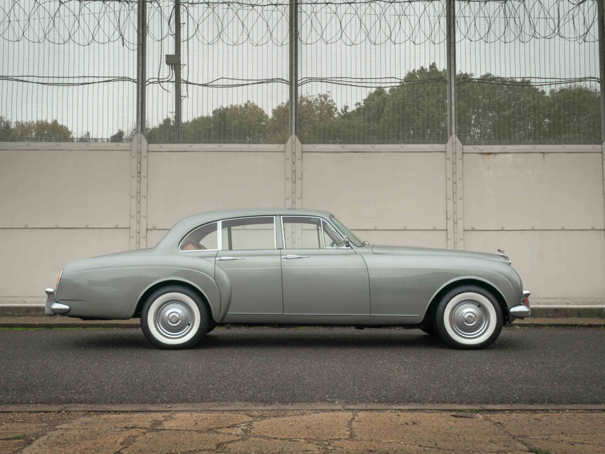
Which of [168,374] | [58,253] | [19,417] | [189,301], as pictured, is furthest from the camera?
[58,253]

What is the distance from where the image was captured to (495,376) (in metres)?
5.73

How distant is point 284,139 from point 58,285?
546 cm

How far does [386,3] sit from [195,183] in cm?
446

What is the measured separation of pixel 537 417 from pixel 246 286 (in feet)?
11.6

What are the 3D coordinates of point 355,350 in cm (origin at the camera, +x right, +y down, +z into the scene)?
(54, 126, 729)

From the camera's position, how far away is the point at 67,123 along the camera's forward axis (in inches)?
467

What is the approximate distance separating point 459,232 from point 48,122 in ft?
23.0

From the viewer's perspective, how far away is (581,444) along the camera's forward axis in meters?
3.75

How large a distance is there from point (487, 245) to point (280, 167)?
142 inches

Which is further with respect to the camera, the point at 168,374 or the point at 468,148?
the point at 468,148

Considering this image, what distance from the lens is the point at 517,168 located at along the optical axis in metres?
11.7

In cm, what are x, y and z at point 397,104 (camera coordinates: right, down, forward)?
(159, -205, 1197)

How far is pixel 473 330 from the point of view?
23.6 ft

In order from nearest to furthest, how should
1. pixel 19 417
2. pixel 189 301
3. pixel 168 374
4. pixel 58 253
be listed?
pixel 19 417, pixel 168 374, pixel 189 301, pixel 58 253

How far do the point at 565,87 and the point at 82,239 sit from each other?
27.5ft

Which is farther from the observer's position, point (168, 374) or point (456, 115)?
point (456, 115)

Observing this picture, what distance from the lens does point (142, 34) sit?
472 inches

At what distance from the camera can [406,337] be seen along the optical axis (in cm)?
842

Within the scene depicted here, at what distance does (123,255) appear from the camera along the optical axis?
291 inches

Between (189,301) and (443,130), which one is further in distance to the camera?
(443,130)

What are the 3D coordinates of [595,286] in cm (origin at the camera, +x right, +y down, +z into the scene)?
(472, 96, 1148)

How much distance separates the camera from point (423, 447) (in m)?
3.70
